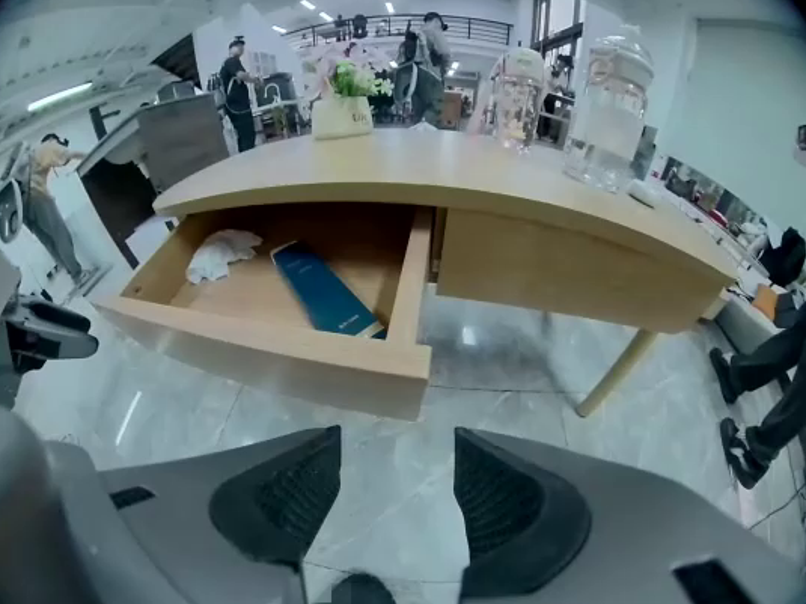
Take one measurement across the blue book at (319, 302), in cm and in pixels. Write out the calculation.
Physical size ≈ 4.7 cm
Edge pixels: (305, 316), (343, 281)
Size in the image = √((343 − 305)² + (316 − 281)²) = 52 px
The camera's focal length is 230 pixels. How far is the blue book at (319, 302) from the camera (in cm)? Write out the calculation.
Depth = focal length × physical size ÷ size in the image = 230 × 4.7 ÷ 52 = 20.8 cm
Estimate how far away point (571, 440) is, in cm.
41.4
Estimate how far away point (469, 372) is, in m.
0.54
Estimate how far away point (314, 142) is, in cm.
34.3
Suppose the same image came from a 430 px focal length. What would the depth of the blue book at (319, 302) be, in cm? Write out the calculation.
Depth = focal length × physical size ÷ size in the image = 430 × 4.7 ÷ 52 = 38.9 cm
